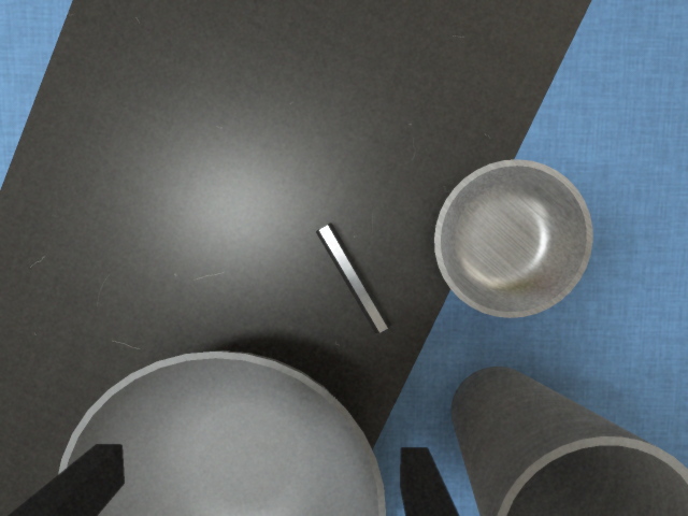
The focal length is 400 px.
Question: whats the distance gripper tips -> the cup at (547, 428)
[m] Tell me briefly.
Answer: Looks like 0.10 m.

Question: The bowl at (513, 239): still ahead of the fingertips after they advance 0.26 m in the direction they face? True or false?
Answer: False

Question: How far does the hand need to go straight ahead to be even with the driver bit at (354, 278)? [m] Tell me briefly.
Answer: It's 0.12 m.

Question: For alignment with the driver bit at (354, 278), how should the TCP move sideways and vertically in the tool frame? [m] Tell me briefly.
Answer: 0.02 m right and 0.03 m up in the gripper's frame.

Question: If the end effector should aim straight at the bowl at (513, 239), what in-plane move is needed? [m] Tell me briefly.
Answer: Roughly 0.11 m right and 0.05 m up.

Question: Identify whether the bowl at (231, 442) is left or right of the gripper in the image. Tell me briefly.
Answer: Easy: left.

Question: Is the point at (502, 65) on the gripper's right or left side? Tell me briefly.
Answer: Looks like right.

